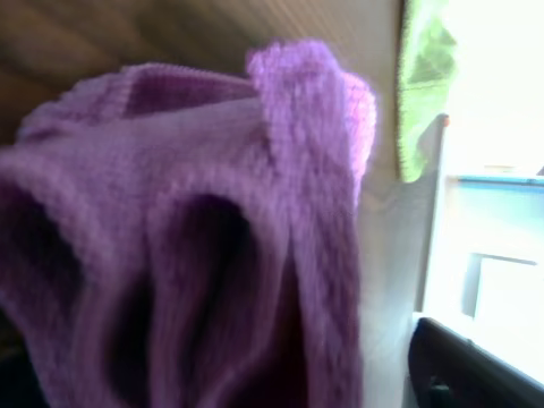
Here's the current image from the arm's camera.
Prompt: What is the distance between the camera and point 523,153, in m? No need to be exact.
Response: From the viewpoint of this photo, point 523,153 is 1.43 meters away.

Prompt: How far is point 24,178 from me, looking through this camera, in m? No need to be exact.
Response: In camera coordinates, point 24,178 has a depth of 0.05 meters.

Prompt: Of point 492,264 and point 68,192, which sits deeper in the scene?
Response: From the camera's viewpoint, the farther of point 492,264 and point 68,192 is point 492,264.

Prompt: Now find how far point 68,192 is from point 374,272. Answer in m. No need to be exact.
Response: The vector from point 374,272 to point 68,192 has a length of 0.40 meters.

